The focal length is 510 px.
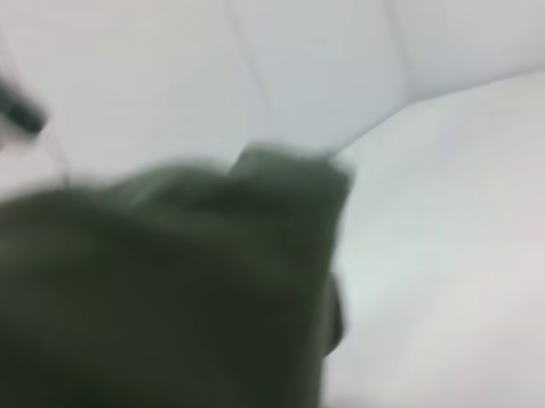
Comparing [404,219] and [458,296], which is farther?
[404,219]

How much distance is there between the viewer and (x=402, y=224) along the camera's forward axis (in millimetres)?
592

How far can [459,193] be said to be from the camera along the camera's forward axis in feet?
1.983

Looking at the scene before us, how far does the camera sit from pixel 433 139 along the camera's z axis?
871 millimetres

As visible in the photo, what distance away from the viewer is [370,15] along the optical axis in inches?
45.10

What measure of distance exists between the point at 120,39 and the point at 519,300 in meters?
0.717

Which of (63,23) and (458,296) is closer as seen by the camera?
(458,296)

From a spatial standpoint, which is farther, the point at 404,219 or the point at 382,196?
the point at 382,196

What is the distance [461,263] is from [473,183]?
7.54 inches

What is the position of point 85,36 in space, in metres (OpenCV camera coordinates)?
(-0.297, -0.264, 0.807)

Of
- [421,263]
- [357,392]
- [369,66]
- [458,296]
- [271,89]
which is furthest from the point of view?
[369,66]

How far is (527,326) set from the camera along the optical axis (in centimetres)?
33.9

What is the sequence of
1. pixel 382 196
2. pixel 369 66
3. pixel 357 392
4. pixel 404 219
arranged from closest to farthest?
pixel 357 392, pixel 404 219, pixel 382 196, pixel 369 66

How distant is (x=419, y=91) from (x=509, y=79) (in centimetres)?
20.7

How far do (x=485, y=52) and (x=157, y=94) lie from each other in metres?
0.632

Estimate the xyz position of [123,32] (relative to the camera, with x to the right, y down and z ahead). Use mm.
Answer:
(-248, -281, 842)

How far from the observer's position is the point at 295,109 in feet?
3.412

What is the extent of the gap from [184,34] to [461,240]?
2.051ft

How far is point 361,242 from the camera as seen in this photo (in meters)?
0.594

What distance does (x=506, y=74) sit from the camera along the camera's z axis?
1.005m

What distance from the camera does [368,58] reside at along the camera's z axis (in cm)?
114.7

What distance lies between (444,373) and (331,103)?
830 millimetres

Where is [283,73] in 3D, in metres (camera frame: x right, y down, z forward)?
(0.013, -0.264, 1.024)
